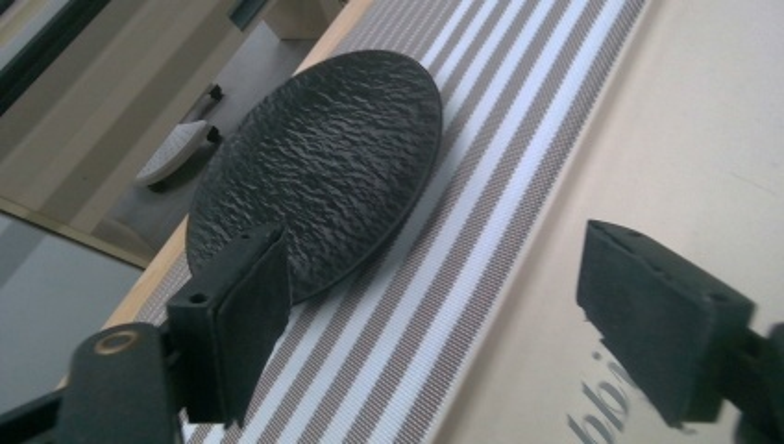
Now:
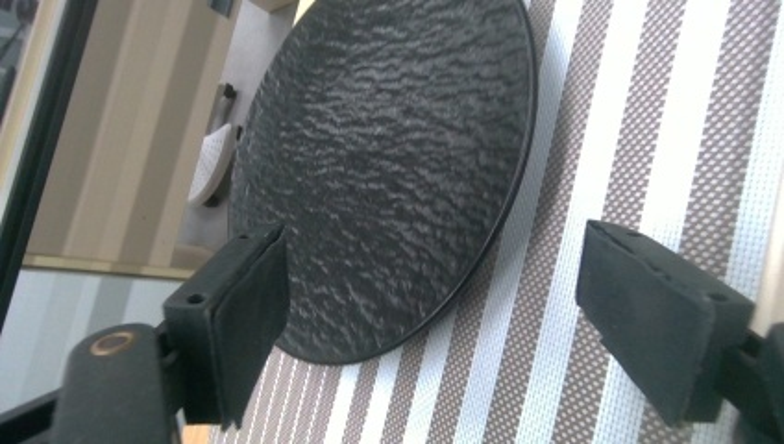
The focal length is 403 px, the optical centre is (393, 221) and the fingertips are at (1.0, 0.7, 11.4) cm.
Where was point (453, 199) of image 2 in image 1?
[365, 220]
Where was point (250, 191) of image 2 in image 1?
[221, 177]
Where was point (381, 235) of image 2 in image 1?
[310, 234]
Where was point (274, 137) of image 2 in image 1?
[255, 144]
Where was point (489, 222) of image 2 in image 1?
[379, 237]
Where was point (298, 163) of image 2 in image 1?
[267, 169]
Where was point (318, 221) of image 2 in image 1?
[268, 214]
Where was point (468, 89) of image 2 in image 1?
[398, 156]
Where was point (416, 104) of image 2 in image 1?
[364, 155]
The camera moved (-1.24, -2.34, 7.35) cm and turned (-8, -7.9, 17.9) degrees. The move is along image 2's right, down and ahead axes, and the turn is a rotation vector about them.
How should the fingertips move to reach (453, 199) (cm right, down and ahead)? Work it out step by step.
Match in image 1: (365, 220)
Lens distortion: small
With the camera's turn undone = (365, 220) rotated by (8, 7.9, -17.9) degrees = (412, 164)
Parallax in x = 412 − 453 = -41 px
Pixels from centre = 412 − 393 = 19 px
Depth = (focal length × move right − pixels from centre × move ahead) ÷ parallax = (403 × (-1.24) − 19 × 7.35) ÷ (-41) = (-499.72 − 139.65) ÷ (-41) = -639.37 ÷ (-41) = 15.6 cm
Right of the camera = (x − centre x) × depth ÷ focal length = (453 − 393) × 15.6 ÷ 403 = 2.3 cm
Down from the camera = (y − centre y) × depth ÷ focal length = (199 − 221) × 15.6 ÷ 403 = -0.9 cm
Offset = (right, down, depth) − fingertips = (2.3, -0.9, 15.6) − (1.0, 0.7, 11.4) = (1.3, -1.6, 4.2) cm
Would the fingertips close on that exact spot? no
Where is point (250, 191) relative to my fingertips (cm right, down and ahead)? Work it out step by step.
Match in image 1: (221, 177)
Lens distortion: small
With the camera's turn undone = (221, 177) rotated by (8, 7.9, -17.9) degrees = (267, 169)
Parallax in y = 169 − 191 = -22 px
Pixels from centre = 169 − 221 = -52 px
Depth = (focal length × move down − pixels from centre × move ahead) ÷ parallax = (403 × (-2.34) − (-52) × 7.35) ÷ (-22) = (-943.02 − (-382.2)) ÷ (-22) = -560.82 ÷ (-22) = 25.5 cm
Right of the camera = (x − centre x) × depth ÷ focal length = (250 − 393) × 25.5 ÷ 403 = -9.0 cm
Down from the camera = (y − centre y) × depth ÷ focal length = (191 − 221) × 25.5 ÷ 403 = -1.9 cm
Offset = (right, down, depth) − fingertips = (-9.0, -1.9, 25.5) − (1.0, 0.7, 11.4) = (-10.0, -2.6, 14.1) cm
Would the fingertips close on that exact spot? no
